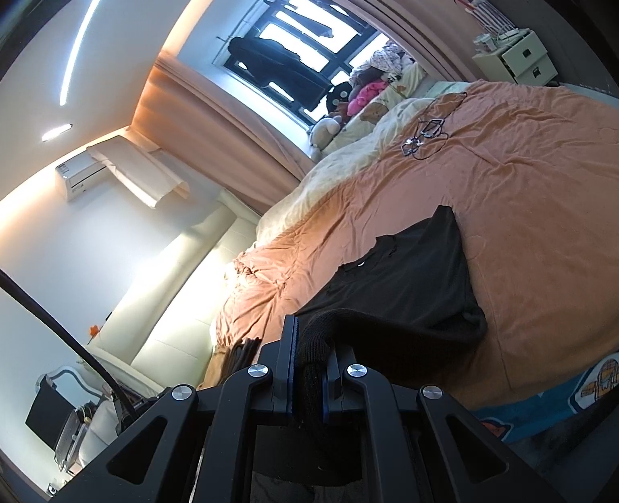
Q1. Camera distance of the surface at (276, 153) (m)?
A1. 1.739

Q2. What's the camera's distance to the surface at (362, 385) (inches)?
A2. 2.9

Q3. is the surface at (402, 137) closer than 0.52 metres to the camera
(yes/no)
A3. No.

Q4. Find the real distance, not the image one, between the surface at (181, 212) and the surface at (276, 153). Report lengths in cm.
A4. 90.0

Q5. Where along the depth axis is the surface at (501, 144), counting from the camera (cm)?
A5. 37.6

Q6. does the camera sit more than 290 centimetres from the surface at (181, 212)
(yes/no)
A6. No.

